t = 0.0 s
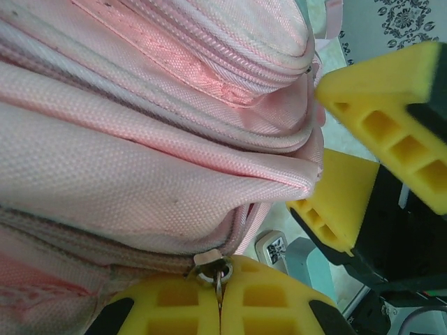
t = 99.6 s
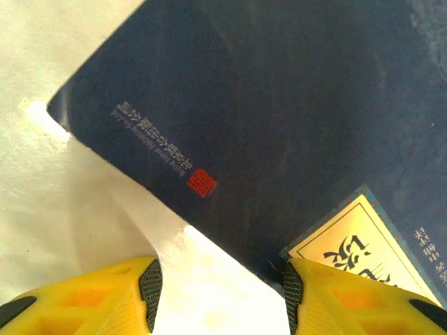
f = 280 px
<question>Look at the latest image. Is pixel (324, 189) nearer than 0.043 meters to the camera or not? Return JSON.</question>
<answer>{"result": false}</answer>
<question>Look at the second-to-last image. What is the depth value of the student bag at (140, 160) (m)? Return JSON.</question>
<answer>{"result_m": 0.058}</answer>
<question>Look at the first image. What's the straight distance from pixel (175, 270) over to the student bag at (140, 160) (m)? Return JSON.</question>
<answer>{"result_m": 0.031}</answer>
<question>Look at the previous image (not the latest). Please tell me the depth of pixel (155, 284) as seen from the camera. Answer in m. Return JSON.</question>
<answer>{"result_m": 0.070}</answer>
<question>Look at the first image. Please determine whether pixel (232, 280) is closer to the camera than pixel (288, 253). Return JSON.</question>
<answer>{"result": true}</answer>
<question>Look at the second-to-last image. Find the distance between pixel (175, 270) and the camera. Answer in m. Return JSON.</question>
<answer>{"result_m": 0.071}</answer>
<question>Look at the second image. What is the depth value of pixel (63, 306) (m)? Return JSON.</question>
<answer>{"result_m": 0.061}</answer>
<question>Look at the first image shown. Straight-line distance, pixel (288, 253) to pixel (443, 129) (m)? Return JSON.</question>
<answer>{"result_m": 0.225}</answer>
